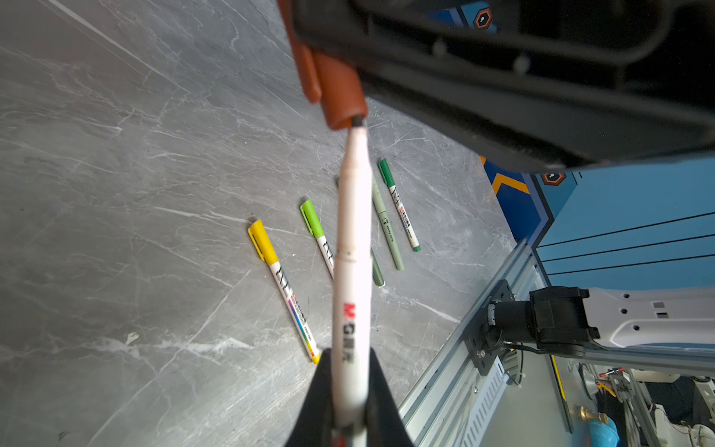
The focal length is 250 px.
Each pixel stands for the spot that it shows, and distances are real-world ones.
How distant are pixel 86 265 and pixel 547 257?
84.2 cm

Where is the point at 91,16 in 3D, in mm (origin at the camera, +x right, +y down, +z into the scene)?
(-219, -161, 213)

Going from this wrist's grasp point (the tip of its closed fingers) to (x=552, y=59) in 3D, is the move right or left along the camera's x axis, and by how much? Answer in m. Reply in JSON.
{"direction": "right", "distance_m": 0.036}

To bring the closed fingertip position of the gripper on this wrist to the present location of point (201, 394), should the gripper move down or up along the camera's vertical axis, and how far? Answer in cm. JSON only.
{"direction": "down", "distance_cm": 7.4}

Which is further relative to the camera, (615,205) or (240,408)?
(615,205)

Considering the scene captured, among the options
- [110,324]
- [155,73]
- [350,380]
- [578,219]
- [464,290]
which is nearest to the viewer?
[350,380]

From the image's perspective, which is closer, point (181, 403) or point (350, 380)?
point (350, 380)

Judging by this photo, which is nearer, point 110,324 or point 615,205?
point 110,324

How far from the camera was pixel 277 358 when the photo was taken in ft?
0.749

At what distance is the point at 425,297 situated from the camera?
0.370 metres

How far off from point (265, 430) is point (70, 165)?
24.2 cm

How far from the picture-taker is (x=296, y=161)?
29.8 cm

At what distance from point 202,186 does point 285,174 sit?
8.5 centimetres

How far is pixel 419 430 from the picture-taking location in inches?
11.86

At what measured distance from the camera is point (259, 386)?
214 mm

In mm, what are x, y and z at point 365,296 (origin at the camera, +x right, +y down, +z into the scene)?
(4, 19, 65)

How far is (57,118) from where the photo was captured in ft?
0.601

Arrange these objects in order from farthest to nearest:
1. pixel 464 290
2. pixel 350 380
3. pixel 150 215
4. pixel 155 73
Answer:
pixel 464 290 → pixel 155 73 → pixel 150 215 → pixel 350 380

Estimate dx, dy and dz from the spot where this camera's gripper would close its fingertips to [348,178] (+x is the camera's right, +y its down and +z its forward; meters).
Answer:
(0.001, -0.060, -0.033)

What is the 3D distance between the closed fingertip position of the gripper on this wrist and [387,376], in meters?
0.238

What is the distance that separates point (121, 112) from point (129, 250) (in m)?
0.109

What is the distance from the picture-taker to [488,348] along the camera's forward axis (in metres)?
0.408

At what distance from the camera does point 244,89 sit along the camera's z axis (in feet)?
0.926

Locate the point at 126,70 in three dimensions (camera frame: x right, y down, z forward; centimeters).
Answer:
(-19.3, -12.1, 21.8)

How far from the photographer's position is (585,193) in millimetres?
560

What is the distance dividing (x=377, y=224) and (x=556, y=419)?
55.3 centimetres

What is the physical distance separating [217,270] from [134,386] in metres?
0.086
